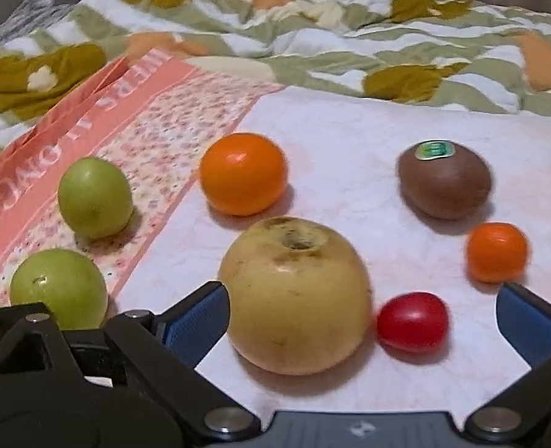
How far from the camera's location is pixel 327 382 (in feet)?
0.663

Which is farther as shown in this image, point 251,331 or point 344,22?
point 344,22

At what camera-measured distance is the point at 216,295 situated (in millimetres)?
126

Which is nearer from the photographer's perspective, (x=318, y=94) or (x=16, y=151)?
(x=16, y=151)

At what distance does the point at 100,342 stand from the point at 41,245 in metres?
0.242

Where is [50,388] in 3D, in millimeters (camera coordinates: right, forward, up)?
(-38, 65, -27)

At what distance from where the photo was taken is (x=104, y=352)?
0.295 ft

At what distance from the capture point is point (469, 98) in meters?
0.631

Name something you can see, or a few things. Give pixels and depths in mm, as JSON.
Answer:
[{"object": "yellow apple", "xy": [297, 296], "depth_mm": 178}]

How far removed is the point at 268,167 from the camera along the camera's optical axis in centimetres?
27.6

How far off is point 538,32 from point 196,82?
2.978 ft

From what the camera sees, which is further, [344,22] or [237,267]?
[344,22]

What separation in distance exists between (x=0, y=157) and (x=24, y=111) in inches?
25.18

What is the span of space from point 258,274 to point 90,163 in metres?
0.154

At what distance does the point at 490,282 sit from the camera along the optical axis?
0.746 ft

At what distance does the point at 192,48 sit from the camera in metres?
0.923

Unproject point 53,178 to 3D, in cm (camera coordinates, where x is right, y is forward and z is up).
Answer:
(-19.0, 35.5, 3.4)

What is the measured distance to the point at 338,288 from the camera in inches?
7.17
